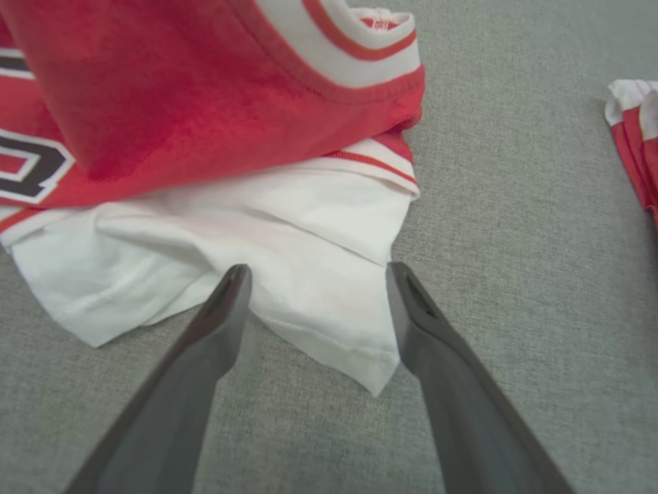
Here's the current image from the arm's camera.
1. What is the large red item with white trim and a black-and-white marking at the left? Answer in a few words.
A red sports jersey
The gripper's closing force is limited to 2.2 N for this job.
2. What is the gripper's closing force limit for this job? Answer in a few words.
2.2 N
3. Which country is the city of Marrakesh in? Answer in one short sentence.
Marrakesh is in Morocco.
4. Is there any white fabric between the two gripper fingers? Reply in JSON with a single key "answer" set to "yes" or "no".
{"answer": "yes"}
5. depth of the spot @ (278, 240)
roughly 11.9 centimetres
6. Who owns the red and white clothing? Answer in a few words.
Can't tell from the photo
